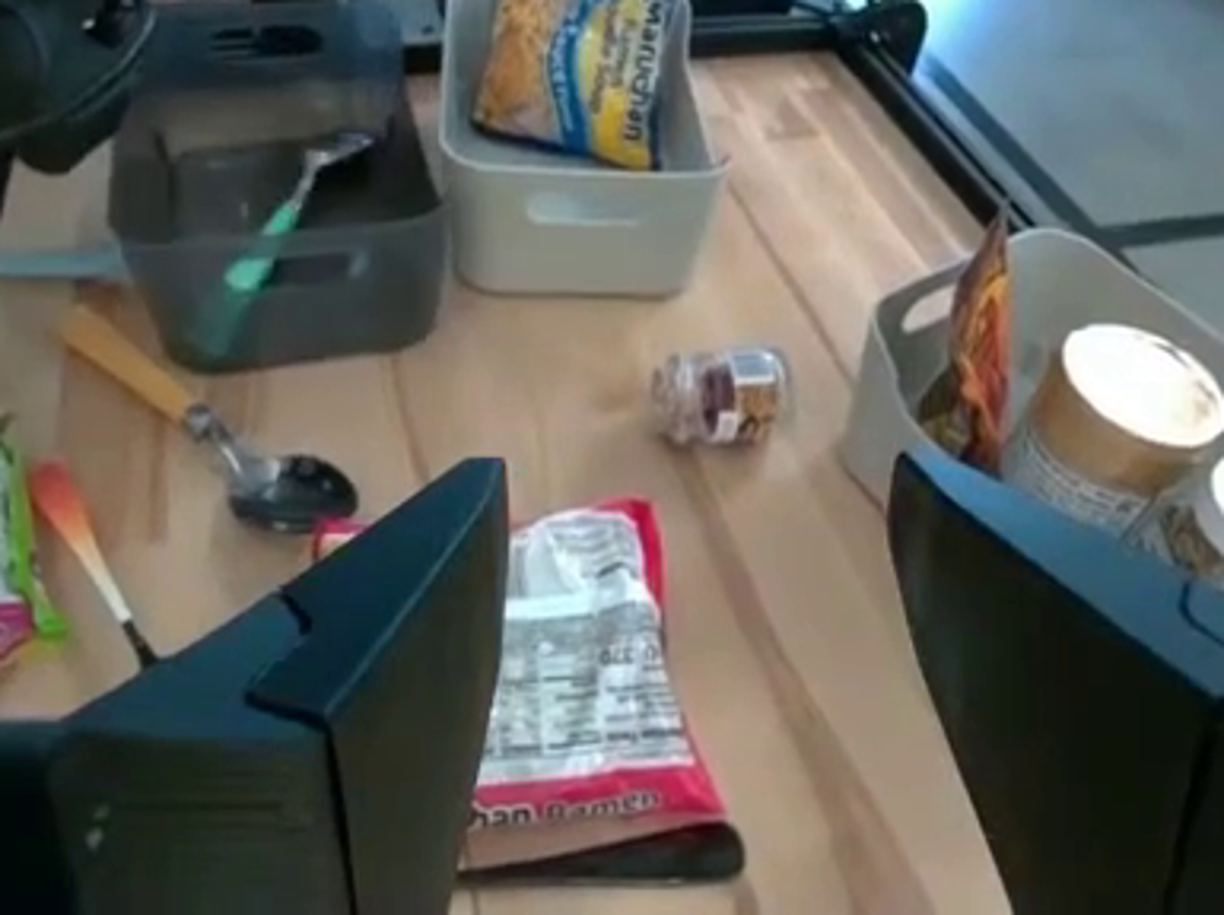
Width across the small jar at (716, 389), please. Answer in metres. 0.040 m
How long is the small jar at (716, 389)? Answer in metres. 0.059 m
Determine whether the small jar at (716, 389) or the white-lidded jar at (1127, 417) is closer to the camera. The white-lidded jar
